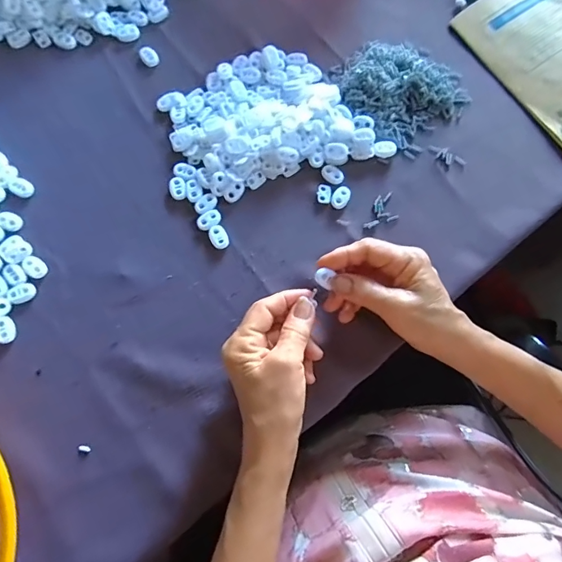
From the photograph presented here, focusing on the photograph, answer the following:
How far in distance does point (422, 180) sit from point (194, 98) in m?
0.242

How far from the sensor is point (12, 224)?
0.403m

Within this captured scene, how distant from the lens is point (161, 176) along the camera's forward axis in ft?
1.339

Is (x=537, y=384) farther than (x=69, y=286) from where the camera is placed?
No

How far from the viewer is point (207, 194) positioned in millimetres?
397

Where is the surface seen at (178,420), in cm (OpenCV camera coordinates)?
(-8.2, 11.3, 34.9)

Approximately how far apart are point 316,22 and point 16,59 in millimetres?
318

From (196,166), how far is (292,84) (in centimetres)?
12.8

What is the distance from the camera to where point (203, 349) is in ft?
1.195

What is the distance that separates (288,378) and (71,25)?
1.437 feet

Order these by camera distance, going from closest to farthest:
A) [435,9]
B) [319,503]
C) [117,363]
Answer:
[319,503] → [117,363] → [435,9]

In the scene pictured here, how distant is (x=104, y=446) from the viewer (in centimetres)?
35.1

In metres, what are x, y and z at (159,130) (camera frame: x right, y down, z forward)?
(-0.118, -0.149, 0.421)

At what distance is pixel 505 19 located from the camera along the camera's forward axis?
429 millimetres

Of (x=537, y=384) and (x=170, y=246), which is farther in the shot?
(x=170, y=246)

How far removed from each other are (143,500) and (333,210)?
28.8 cm

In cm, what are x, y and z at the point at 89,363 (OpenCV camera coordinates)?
(-15.9, 6.9, 36.9)

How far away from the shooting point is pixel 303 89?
16.28 inches

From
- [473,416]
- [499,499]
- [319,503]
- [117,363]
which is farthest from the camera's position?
[473,416]

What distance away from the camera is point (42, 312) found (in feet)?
1.261

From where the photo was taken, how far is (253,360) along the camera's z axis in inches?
11.58

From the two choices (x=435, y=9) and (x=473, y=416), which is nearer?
(x=473, y=416)

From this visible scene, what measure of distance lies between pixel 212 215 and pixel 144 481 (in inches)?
8.98
